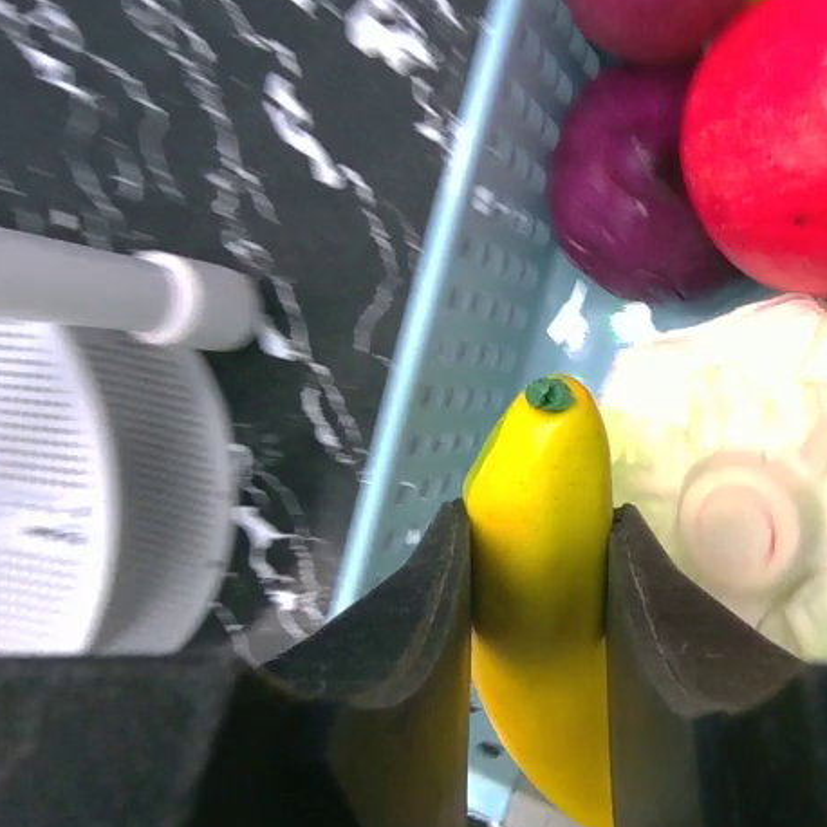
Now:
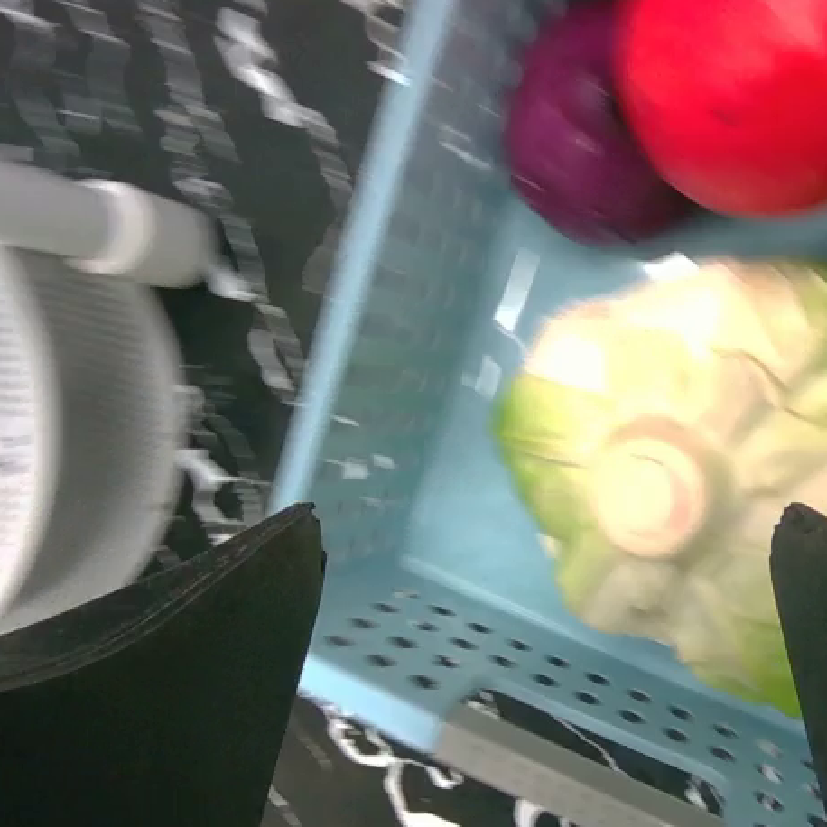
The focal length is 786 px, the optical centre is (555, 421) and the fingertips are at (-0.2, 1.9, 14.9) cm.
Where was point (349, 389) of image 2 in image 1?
[410, 454]
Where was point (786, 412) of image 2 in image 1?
out of view
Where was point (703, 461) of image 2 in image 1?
[791, 495]
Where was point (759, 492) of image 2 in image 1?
out of view
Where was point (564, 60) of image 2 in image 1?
[609, 127]
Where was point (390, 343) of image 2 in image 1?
[448, 410]
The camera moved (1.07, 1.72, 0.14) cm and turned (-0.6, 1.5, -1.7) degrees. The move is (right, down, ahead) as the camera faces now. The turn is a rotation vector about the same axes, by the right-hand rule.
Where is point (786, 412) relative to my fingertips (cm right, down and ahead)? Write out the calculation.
Match in image 1: out of view, so can't triangulate
Depth by eye ≈ 18.9 cm
Right of the camera = (x - centre x) · depth / focal length = (786 - 555) · 18.9 / 786 = 5.6 cm
Down from the camera = (y - centre y) · depth / focal length = (412 - 421) · 18.9 / 786 = -0.2 cm
From the fingertips = (right, down, depth) - fingertips = (5.6, -0.2, 18.9) - (-0.2, 1.9, 14.9) = (5.8, -2.1, 4.0) cm
Between the fingers? no
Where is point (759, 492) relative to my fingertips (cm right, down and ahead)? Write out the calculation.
Match in image 1: out of view, so can't triangulate
Depth by eye ≈ 19.0 cm
Right of the camera = (x - centre x) · depth / focal length = (759 - 555) · 19.0 / 786 = 4.9 cm
Down from the camera = (y - centre y) · depth / focal length = (492 - 421) · 19.0 / 786 = 1.7 cm
From the fingertips = (right, down, depth) - fingertips = (4.9, 1.7, 19.0) - (-0.2, 1.9, 14.9) = (5.1, -0.2, 4.1) cm
Between the fingers? no
